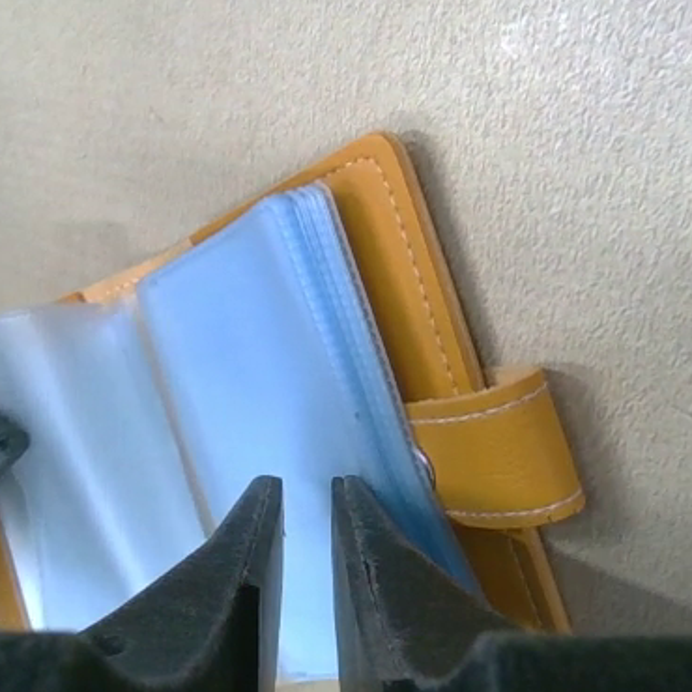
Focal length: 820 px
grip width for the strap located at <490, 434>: 2.1 cm
